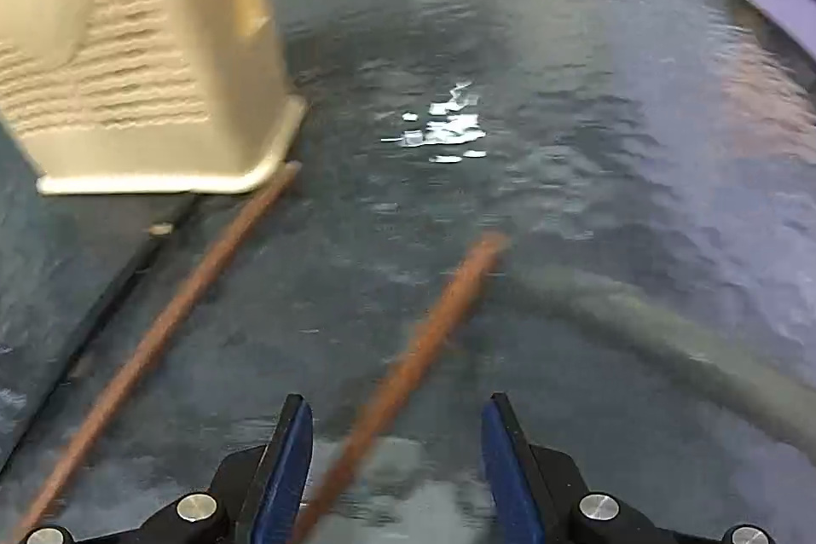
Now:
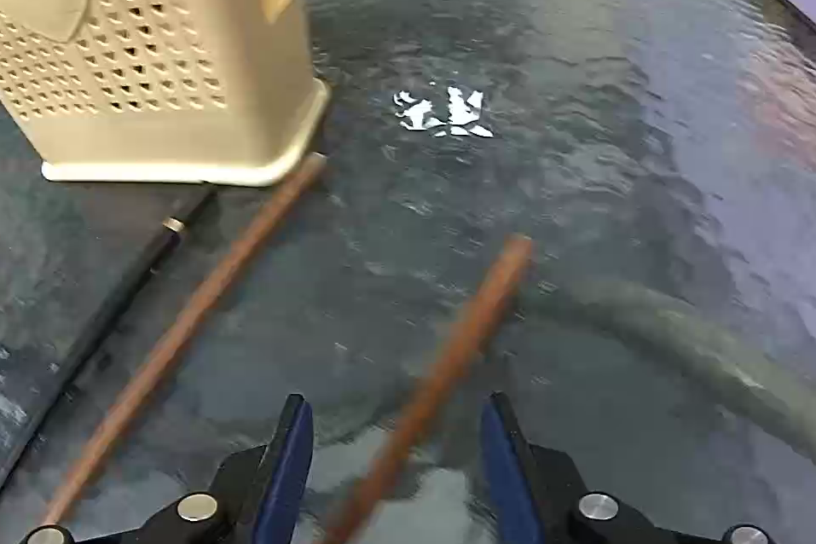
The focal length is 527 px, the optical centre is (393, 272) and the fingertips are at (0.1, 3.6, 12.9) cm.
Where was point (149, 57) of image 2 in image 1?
[134, 79]
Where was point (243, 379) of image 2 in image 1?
[226, 370]
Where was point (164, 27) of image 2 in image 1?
[148, 52]
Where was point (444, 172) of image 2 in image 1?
[414, 176]
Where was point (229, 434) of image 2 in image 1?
[212, 416]
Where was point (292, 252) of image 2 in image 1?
[269, 253]
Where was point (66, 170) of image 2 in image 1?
[60, 184]
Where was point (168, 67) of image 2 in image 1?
[152, 88]
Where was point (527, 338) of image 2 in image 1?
[492, 328]
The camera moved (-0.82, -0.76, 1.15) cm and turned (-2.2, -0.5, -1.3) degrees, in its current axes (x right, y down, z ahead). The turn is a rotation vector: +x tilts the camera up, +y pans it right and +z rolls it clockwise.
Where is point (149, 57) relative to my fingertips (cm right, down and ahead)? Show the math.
Match in image 1: (134, 79)
Lens distortion: too large to triangulate
Depth ≈ 14.4 cm
Right of the camera ≈ -7.7 cm
Down from the camera ≈ -6.8 cm
Offset = (right, down, depth) − fingertips = (-7.7, -6.8, 14.4) − (0.1, 3.6, 12.9) = (-7.8, -10.4, 1.5) cm
Is that point where the fingertips would close? no
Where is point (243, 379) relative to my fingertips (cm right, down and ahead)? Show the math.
Match in image 1: (226, 370)
Lens distortion: small
Corrected for the turn = (226, 370) rotated by (2.2, 0.5, 1.3) degrees = (230, 345)
Disparity in y = 345 − 379 = -34 px
Pixels from centre = 345 − 272 = 73 px
Depth = (focal length × move down − pixels from centre × move ahead) / disparity = (527 × (-0.76) − 73 × 1.15) / (-34) = (-400.52 − 83.95) / (-34) = -484.47 / (-34) = 14.2 cm
Right of the camera ≈ -4.2 cm
Down from the camera ≈ 3.1 cm
Offset = (right, down, depth) − fingertips = (-4.2, 3.1, 14.2) − (0.1, 3.6, 12.9) = (-4.3, -0.5, 1.3) cm
Is that point where the fingertips would close? maybe
